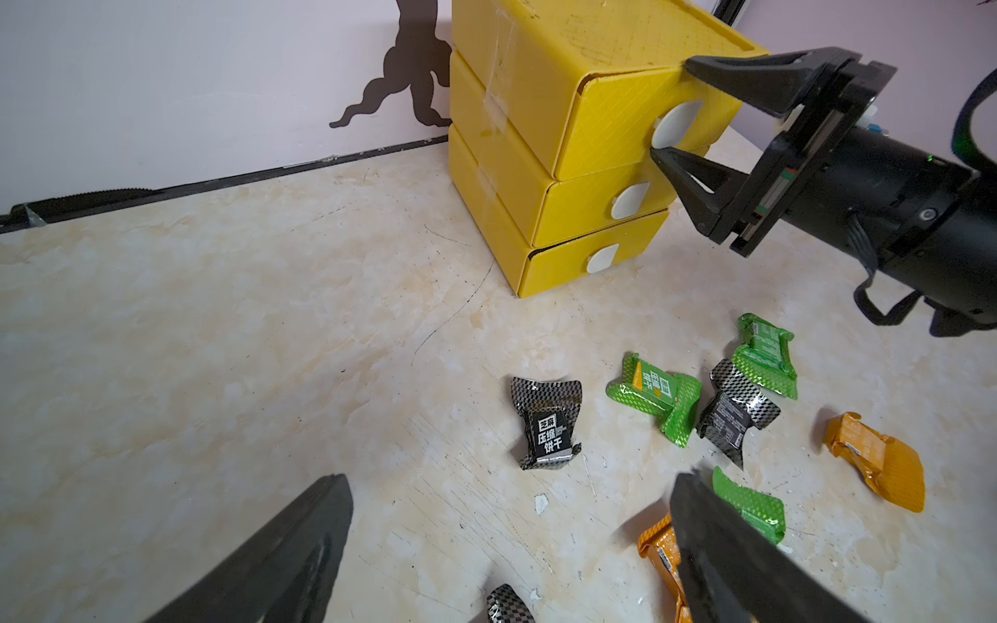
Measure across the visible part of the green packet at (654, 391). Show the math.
Actual size ≈ 7.8 cm
Edges: (623, 372), (695, 417)
Apparent size = √((695 − 623)² + (417 − 372)²) = 85 px
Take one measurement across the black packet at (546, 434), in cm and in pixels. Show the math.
Actual size ≈ 7.2 cm
Edges: (546, 382), (546, 467)
Apparent size = 467 − 382 = 85 px
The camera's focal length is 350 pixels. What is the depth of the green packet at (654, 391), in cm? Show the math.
Depth = focal length × actual size / apparent size = 350 × 7.8 / 85 = 32.1 cm
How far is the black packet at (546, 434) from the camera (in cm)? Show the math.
Depth = focal length × actual size / apparent size = 350 × 7.2 / 85 = 29.6 cm
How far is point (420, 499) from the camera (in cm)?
27.0
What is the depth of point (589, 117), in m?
0.225
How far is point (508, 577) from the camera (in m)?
0.253
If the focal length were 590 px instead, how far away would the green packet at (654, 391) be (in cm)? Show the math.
Depth = focal length × actual size / apparent size = 590 × 7.8 / 85 = 54.1 cm
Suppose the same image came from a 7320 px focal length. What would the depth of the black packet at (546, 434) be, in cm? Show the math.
Depth = focal length × actual size / apparent size = 7320 × 7.2 / 85 = 620.0 cm
